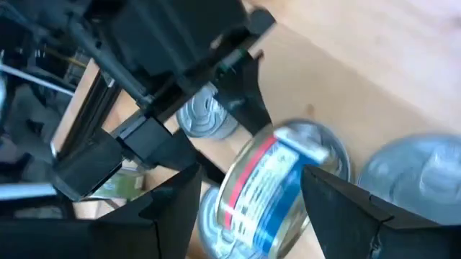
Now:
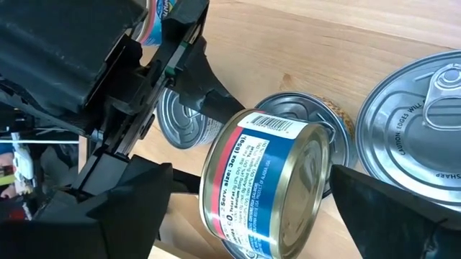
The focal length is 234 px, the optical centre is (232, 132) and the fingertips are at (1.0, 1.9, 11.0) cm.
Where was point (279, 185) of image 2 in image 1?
[295, 202]
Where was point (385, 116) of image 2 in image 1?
[386, 170]
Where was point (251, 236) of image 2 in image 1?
[258, 233]
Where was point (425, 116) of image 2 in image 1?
[418, 180]
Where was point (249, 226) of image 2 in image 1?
[259, 225]
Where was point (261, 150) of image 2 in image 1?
[290, 160]
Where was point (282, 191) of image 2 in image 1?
[295, 207]
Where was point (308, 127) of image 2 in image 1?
[330, 155]
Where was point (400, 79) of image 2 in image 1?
[408, 145]
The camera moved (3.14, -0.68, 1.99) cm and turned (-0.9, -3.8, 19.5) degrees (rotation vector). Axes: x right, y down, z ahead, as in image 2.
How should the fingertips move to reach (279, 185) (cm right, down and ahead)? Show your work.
Match in image 1: (295, 202)
Lens distortion: small
Without the rotation = (295, 202) rotated by (0.9, 3.8, -19.5) degrees = (331, 172)
Parallax in x = 331 - 279 = 52 px
Pixels from centre = 331 - 232 = 99 px
Depth = (focal length · move right - pixels from centre · move ahead) / parallax = (234 · 3.14 - 99 · 1.99) / 52 = (734.76 - 197.01) / 52 = 537.75 / 52 = 10.3 cm
Right of the camera = (x - centre x) · depth / focal length = (279 - 232) · 10.3 / 234 = 2.1 cm
Down from the camera = (y - centre y) · depth / focal length = (185 - 132) · 10.3 / 234 = 2.3 cm
From the fingertips = (right, down, depth) - fingertips = (2.1, 2.3, 10.3) - (1.0, 1.9, 11.0) = (1.1, 0.4, -0.7) cm
If I closed now, would that point be between the fingertips? yes
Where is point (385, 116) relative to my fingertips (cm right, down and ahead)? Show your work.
Match in image 1: (386, 170)
Lens distortion: small, but the parallax is too slight for a reliable depth
Depth ≈ 13.0 cm
Right of the camera = (x - centre x) · depth / focal length = (385 - 232) · 13.0 / 234 = 8.5 cm
Down from the camera = (y - centre y) · depth / focal length = (116 - 132) · 13.0 / 234 = -0.9 cm
From the fingertips = (right, down, depth) - fingertips = (8.5, -0.9, 13.0) - (1.0, 1.9, 11.0) = (7.5, -2.8, 2.0) cm
If I closed now, would that point be between the fingertips? no
